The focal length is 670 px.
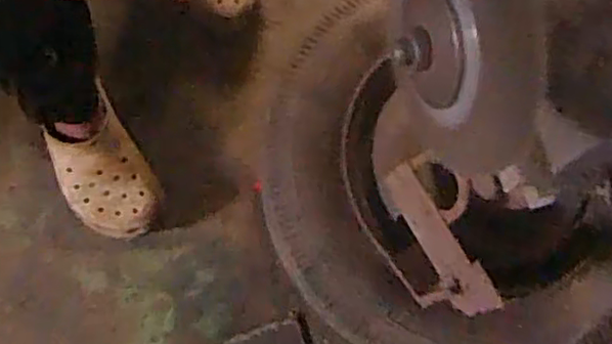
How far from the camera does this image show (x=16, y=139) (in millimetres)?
847

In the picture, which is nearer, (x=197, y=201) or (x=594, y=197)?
(x=594, y=197)

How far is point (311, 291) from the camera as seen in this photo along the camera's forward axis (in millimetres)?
767

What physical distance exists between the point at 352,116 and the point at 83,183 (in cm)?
33.9

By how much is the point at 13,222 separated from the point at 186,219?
220 mm

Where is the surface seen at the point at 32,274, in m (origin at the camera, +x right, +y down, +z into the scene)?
(-0.348, 0.131, 0.828)

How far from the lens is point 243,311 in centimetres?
85.2

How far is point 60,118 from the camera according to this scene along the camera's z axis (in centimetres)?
76.8

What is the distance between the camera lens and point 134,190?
81.5 centimetres

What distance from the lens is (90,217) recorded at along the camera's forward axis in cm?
81.6

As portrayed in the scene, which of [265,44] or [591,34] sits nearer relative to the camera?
[591,34]

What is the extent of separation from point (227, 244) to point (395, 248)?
23.3cm

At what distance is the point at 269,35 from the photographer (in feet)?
2.99

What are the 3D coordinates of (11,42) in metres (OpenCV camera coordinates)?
(-0.319, -0.141, 0.708)

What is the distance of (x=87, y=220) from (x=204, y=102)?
0.22 meters

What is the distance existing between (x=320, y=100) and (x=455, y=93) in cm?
46.9

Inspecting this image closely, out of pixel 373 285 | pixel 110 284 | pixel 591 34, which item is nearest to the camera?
pixel 591 34

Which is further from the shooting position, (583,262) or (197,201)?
(197,201)

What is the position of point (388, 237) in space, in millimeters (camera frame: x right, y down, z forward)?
(94, 74, 767)

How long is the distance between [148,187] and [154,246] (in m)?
0.08

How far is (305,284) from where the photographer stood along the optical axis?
76.8cm

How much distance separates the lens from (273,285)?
0.86 metres

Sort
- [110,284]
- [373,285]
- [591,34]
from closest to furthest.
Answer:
1. [591,34]
2. [373,285]
3. [110,284]
